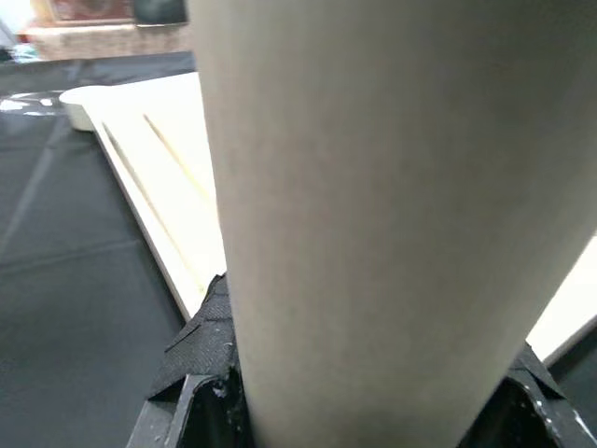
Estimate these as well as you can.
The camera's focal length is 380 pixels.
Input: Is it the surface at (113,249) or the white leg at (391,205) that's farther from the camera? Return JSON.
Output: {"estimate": "surface at (113,249)"}
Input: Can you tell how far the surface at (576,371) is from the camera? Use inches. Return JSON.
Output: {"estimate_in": 7.0}
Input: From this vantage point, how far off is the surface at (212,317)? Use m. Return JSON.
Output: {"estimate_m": 0.074}
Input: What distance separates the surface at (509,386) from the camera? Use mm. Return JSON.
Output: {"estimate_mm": 63}
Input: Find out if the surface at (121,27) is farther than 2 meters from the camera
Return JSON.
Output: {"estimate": false}
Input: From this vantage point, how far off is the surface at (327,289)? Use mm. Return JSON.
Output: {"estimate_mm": 50}
